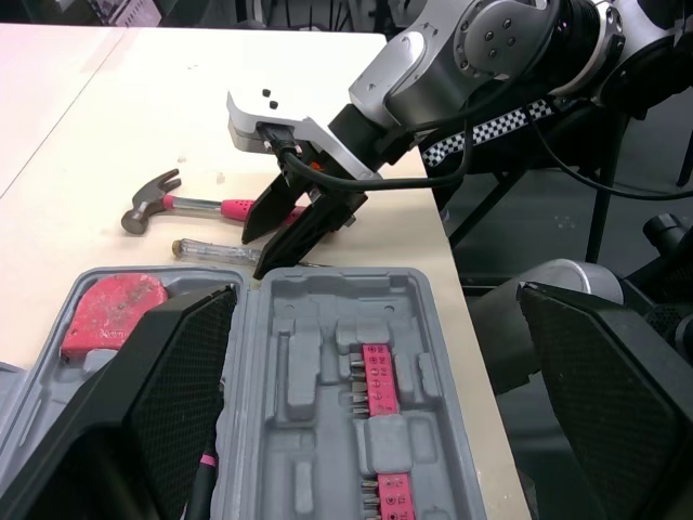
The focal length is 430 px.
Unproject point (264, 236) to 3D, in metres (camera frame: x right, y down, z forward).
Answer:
(-0.071, -0.018, 0.362)

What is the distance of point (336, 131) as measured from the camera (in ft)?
1.009

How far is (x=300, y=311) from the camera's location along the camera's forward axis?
0.969 feet

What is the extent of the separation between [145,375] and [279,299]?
0.239 metres

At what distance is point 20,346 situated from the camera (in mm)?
330

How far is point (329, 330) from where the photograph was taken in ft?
0.939

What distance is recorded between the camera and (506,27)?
250 mm

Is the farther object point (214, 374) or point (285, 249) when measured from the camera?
point (285, 249)

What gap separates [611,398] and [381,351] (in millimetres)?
204

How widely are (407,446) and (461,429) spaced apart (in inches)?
1.30

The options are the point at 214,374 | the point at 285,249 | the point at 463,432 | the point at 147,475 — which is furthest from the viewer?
the point at 285,249

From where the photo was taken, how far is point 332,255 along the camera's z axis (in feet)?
1.220

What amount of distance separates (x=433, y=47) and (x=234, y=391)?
0.786 ft

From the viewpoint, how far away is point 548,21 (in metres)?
0.245

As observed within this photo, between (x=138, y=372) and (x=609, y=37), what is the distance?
1.071ft

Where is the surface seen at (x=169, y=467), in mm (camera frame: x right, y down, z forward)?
(-28, 33, 66)

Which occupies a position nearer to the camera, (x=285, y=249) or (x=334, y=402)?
(x=334, y=402)

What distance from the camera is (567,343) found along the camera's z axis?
0.082 meters

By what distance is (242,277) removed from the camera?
11.85 inches

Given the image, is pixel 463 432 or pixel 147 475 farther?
pixel 463 432

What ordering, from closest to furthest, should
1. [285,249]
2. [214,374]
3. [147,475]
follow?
1. [147,475]
2. [214,374]
3. [285,249]

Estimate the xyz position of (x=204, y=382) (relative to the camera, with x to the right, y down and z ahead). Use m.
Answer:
(-0.027, 0.024, 0.080)

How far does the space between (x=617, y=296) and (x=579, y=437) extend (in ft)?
1.191
